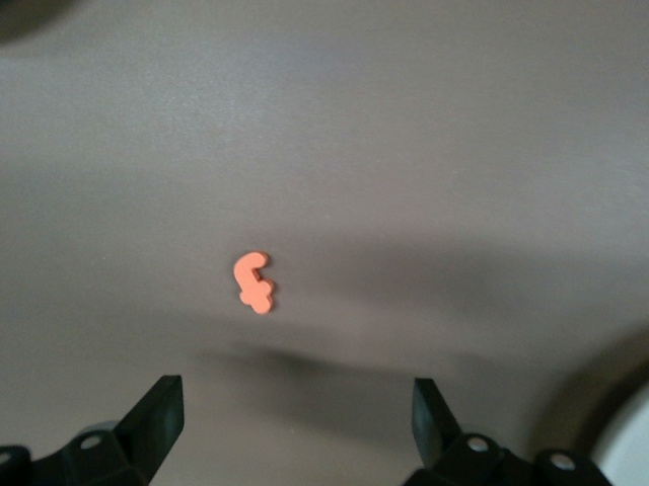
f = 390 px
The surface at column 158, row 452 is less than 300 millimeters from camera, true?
yes
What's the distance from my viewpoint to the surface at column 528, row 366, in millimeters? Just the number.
201
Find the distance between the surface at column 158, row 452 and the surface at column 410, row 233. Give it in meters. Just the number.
0.139
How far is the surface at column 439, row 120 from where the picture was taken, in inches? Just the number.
7.4
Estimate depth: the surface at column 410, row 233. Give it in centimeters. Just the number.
19.6
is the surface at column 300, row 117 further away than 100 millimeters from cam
yes
